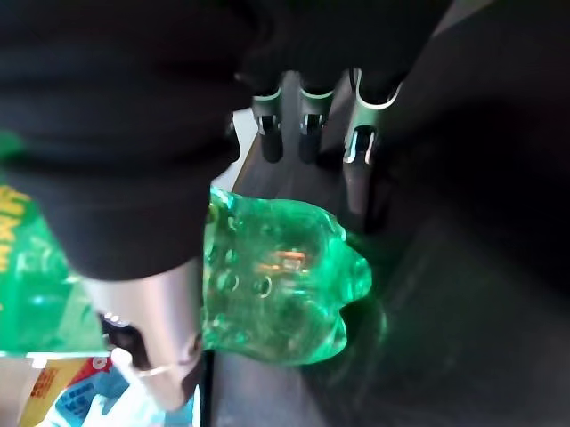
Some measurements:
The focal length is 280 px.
Depth to pixel 451,404, please. (in inches) Tell me briefly. Answer: From the viewpoint of this photo, pixel 451,404 is 3.2 inches away.
Depth to pixel 521,293, please. (in inches) Tell me briefly. Answer: From the viewpoint of this photo, pixel 521,293 is 3.0 inches away.
Depth to pixel 307,28, please. (in inches) Tell me briefly. Answer: From the viewpoint of this photo, pixel 307,28 is 2.2 inches away.
Depth to pixel 166,333, please. (in inches) Tell me briefly. Answer: From the viewpoint of this photo, pixel 166,333 is 3.0 inches away.
Depth to pixel 443,112, please. (in inches) Tell me briefly. Answer: From the viewpoint of this photo, pixel 443,112 is 4.4 inches away.
Depth to pixel 323,118, please. (in inches) Tell me briefly. Answer: From the viewpoint of this photo, pixel 323,118 is 5.7 inches away.
How much distance separates the camera from pixel 541,287? (in inches) Tell me briefly. Answer: Relative to the camera, pixel 541,287 sits at a depth of 2.8 inches.
